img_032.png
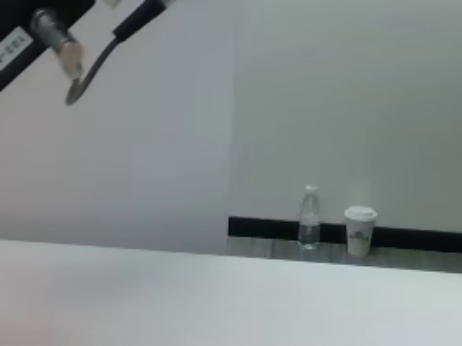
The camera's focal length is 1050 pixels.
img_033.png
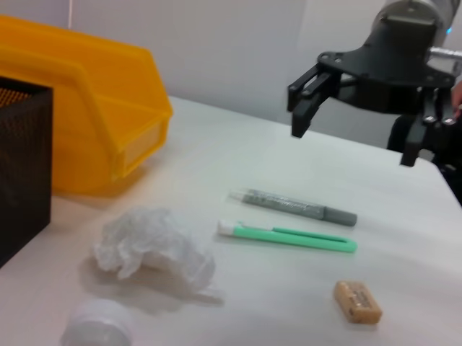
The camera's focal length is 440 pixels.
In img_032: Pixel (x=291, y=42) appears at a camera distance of two hundred sixty-seven centimetres.
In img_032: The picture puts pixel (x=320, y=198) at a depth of two hundred eighty-one centimetres.
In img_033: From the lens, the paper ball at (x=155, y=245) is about twenty-nine centimetres away.
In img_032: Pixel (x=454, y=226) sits two hundred eighty-three centimetres from the camera.
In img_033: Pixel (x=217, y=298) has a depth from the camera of thirty centimetres.
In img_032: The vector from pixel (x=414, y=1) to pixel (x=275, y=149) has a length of fifty-three centimetres.
